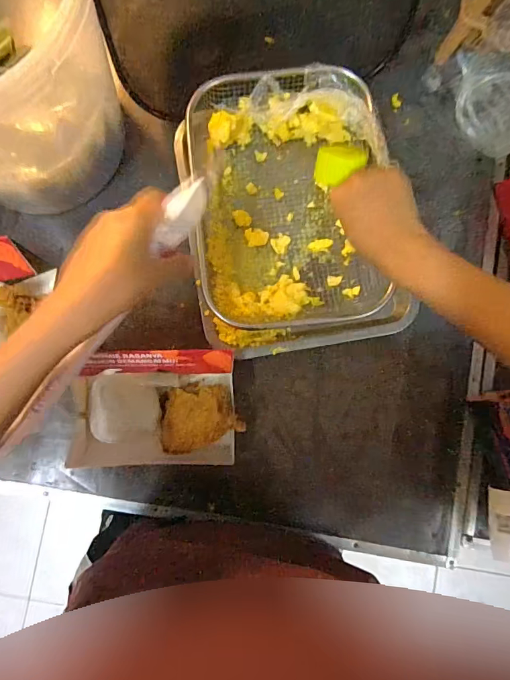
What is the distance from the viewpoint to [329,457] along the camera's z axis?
1.667ft

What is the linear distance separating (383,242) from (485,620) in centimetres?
48.3

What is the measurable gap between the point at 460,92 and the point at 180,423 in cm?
52.9

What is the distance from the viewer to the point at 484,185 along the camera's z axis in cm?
55.2

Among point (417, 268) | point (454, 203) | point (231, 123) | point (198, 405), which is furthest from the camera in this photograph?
point (454, 203)

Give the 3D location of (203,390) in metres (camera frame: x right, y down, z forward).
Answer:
(-0.057, 0.056, 0.450)

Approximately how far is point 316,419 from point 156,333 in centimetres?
22.2

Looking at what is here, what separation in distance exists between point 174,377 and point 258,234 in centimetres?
20.0

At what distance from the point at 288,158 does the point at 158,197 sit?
280 mm

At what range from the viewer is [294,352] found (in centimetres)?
50.3

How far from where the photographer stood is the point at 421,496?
50.6cm

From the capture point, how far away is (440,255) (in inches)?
13.99

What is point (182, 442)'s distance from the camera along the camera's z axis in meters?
0.45

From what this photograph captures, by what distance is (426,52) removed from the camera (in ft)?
1.83

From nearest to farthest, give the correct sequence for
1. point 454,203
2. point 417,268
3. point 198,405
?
point 417,268, point 198,405, point 454,203

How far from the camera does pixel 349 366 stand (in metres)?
0.51

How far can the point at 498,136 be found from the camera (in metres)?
0.56

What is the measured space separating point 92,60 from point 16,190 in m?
0.16

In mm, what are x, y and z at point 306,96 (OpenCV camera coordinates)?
(57, -278, 496)

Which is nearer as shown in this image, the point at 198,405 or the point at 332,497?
the point at 198,405

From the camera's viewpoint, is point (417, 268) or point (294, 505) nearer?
point (417, 268)

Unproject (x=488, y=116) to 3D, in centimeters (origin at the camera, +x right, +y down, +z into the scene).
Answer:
(28.7, -27.5, 54.9)

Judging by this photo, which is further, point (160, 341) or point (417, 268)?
point (160, 341)
